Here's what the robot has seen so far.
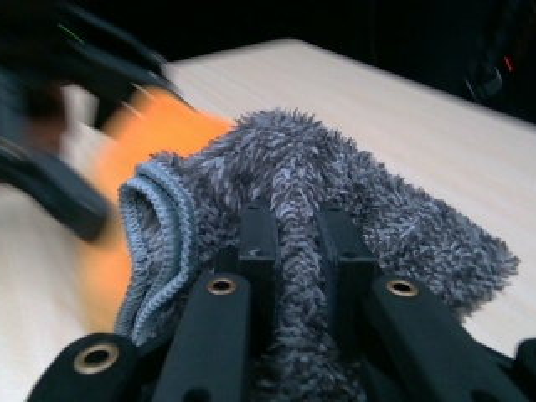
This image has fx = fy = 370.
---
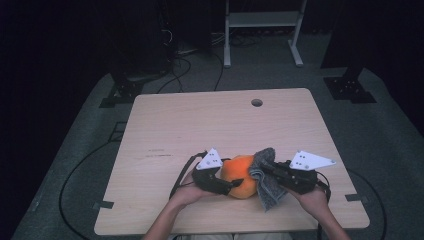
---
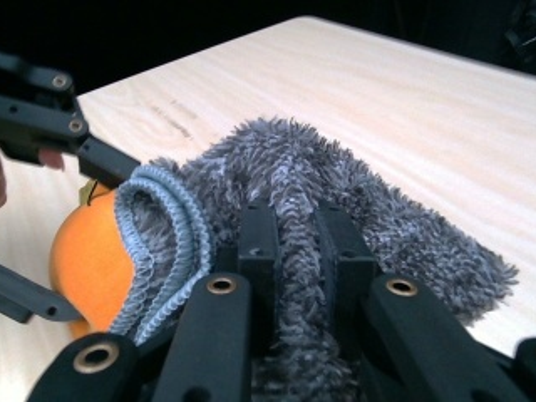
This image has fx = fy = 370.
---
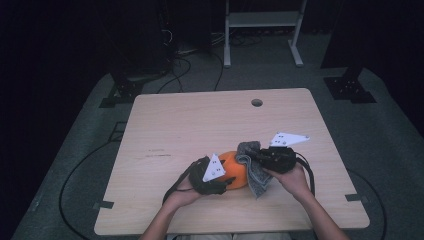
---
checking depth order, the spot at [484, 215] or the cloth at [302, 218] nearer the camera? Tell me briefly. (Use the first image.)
It looks like the cloth at [302, 218] is nearer.
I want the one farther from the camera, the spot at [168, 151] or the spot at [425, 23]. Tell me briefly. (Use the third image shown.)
Looks like the spot at [425, 23].
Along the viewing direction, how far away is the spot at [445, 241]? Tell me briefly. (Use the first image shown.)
Roughly 9.6 cm from the viewpoint.
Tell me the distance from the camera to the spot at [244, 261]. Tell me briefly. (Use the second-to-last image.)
Estimated at 7.5 cm.
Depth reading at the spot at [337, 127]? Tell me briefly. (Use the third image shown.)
It's 37.0 cm away.
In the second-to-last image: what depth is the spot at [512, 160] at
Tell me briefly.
About 31.2 cm from the camera.
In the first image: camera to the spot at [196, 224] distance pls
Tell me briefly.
9.1 cm, roughly.
